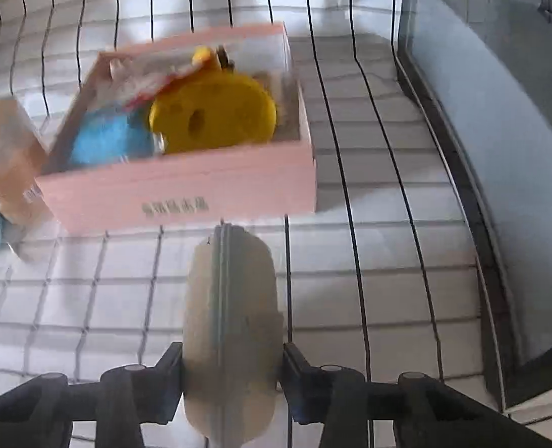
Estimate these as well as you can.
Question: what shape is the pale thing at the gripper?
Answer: it's a long oval with rounded ends.

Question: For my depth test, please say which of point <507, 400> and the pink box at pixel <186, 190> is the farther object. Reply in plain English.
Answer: That's the pink box at pixel <186, 190>.

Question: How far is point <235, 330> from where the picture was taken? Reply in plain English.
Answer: Roughly 11 centimeters.

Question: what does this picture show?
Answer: a gripper is around a pale rounded object above a white tiled surface with dark lines, with an open pink box of colourful items just beyond it.

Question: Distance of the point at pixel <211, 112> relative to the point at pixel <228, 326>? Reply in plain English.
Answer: Looks like 21 centimeters.

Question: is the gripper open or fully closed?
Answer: partly open, around an object

